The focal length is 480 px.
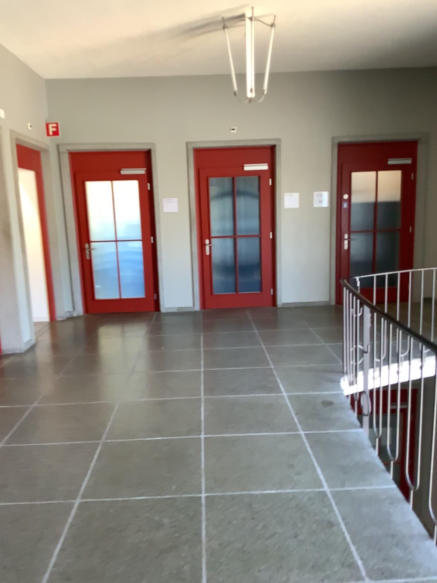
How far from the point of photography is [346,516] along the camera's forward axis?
7.90 feet

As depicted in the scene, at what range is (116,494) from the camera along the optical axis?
265 centimetres

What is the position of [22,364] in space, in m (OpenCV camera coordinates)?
(-1.99, 0.81, 4.88)

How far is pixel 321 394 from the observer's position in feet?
12.9

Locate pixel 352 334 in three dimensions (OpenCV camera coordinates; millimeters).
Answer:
(984, 361, 3484)

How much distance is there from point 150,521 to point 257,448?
0.93 metres

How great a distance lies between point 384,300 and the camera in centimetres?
459

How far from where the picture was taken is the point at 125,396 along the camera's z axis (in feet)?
13.2

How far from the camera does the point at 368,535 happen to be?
2277 millimetres

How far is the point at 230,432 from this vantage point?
3342 millimetres

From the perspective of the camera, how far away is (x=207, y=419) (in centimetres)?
357

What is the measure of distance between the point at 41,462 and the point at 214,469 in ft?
3.59

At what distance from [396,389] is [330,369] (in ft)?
5.92

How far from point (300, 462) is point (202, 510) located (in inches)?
29.0

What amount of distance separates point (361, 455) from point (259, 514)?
87cm

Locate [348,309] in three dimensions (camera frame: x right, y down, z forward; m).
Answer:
(0.98, 0.19, 3.61)

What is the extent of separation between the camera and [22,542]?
2277 mm
